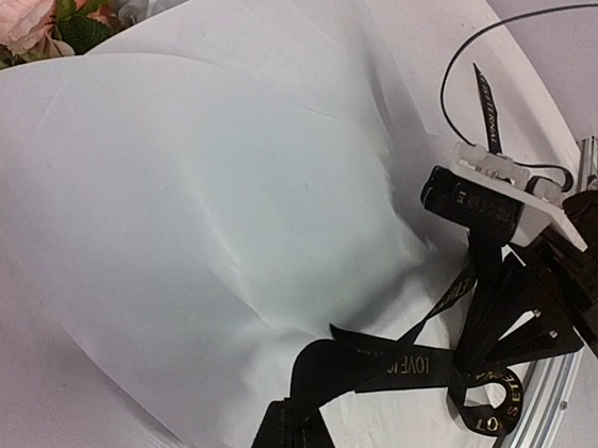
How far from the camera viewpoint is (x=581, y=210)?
0.557 ft

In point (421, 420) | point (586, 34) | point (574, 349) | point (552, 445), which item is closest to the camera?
point (574, 349)

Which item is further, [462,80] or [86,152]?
[462,80]

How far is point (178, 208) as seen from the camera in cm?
17.2

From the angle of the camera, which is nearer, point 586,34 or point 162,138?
point 162,138

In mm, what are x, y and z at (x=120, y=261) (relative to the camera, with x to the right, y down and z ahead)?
(-84, 17, 157)

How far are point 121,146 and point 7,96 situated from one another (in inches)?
2.82

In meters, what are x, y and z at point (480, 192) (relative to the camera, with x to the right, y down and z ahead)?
(0.095, -0.017, 0.174)

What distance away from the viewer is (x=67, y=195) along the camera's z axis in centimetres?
15.1

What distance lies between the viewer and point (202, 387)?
0.16 m

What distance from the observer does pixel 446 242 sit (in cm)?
24.5

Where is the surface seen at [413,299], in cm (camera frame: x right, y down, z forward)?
(7.4, 4.9, 22.3)

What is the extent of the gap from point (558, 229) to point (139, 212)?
212mm

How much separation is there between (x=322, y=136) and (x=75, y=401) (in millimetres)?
200

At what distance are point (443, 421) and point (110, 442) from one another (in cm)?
22.4

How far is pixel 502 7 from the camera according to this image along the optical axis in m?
0.45

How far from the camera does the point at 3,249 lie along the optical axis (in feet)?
0.44

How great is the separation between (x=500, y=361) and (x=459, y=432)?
3.31 inches

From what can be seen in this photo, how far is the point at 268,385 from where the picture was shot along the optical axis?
172 millimetres

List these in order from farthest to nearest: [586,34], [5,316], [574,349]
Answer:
[586,34]
[574,349]
[5,316]

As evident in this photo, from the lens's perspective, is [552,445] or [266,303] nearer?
[266,303]

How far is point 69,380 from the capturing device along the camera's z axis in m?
0.14

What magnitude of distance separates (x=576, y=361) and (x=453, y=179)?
1.115 ft
